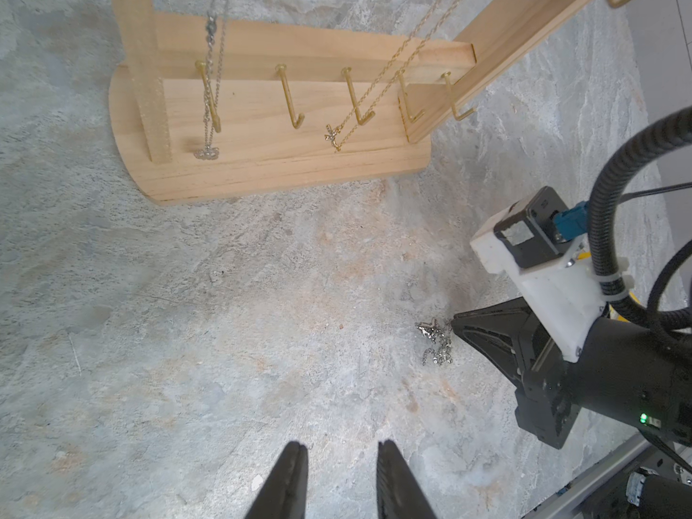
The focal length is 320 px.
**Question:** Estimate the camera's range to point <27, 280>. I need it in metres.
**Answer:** 0.174

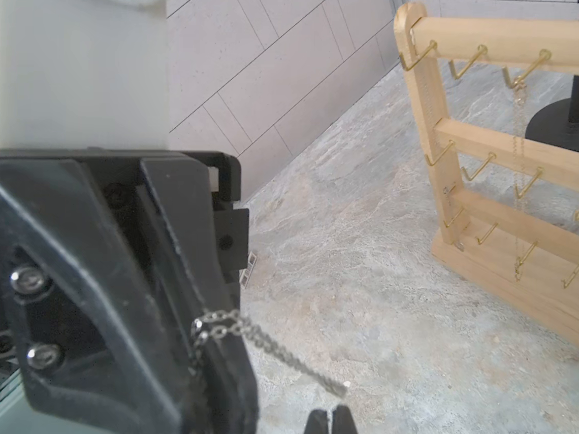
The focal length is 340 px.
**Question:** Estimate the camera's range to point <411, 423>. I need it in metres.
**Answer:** 0.345

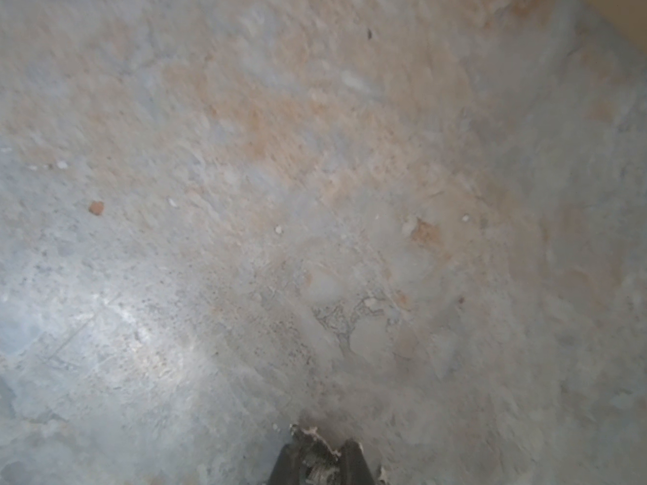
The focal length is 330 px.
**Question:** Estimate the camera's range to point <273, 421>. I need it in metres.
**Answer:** 0.094

